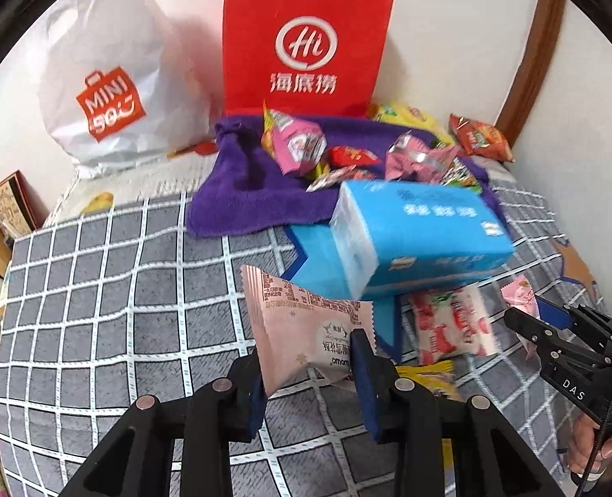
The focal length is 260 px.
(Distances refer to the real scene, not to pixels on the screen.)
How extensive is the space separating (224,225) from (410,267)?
15.8 centimetres

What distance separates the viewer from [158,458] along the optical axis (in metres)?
0.04

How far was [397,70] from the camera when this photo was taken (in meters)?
0.41

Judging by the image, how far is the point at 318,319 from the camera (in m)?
0.10

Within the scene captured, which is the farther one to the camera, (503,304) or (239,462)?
(503,304)

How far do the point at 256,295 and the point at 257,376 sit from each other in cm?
2.8

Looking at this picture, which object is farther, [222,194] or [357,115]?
[357,115]

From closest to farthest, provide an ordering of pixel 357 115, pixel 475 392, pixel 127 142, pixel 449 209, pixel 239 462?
pixel 239 462, pixel 475 392, pixel 449 209, pixel 127 142, pixel 357 115

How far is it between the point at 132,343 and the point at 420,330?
0.716 feet

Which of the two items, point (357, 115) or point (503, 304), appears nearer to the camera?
point (503, 304)

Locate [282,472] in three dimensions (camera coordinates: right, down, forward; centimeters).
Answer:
(-1.5, 12.8, 10.9)

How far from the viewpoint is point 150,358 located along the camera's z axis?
149mm

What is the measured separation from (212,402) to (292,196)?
0.600 ft

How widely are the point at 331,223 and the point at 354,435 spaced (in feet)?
0.60

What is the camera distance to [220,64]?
34.4cm

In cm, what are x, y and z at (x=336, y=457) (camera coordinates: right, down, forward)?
(1.8, 12.3, 11.8)

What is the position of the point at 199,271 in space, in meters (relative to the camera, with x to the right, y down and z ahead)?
(-0.088, 0.018, 0.204)

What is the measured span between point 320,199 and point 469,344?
0.18 meters

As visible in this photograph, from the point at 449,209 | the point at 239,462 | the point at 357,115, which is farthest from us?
the point at 357,115

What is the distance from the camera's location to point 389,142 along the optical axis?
1.251ft

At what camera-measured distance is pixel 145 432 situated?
4.7 cm

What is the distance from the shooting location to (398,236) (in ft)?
0.56

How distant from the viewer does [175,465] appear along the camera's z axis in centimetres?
10.0
